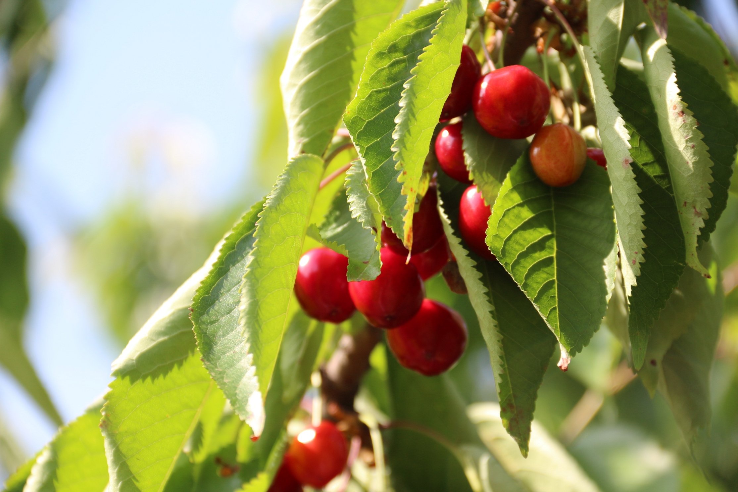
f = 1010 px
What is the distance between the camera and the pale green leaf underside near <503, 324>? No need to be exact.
26 centimeters.
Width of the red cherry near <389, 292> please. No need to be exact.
2 centimeters.
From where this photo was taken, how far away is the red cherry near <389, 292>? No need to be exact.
29 centimeters.
